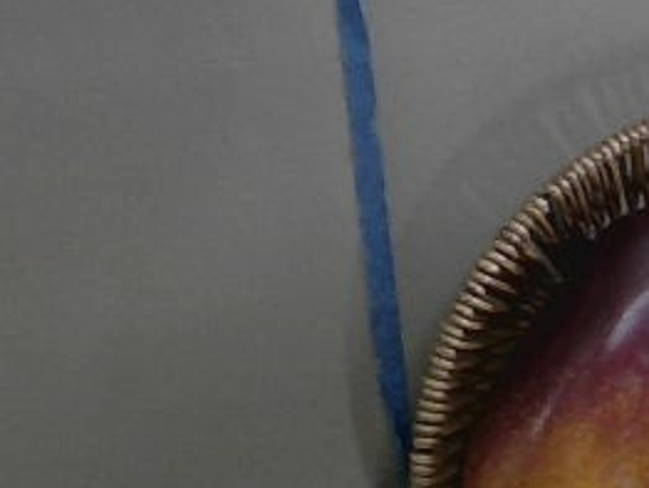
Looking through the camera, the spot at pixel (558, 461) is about 32 cm away.
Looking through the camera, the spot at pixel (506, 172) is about 38 cm away.
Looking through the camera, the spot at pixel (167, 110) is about 37 cm away.
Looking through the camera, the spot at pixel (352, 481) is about 38 cm away.
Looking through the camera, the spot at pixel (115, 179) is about 37 cm away.
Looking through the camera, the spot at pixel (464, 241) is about 38 cm away.
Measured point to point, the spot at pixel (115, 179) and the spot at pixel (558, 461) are 16 cm apart.
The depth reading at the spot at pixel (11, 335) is 37 cm.
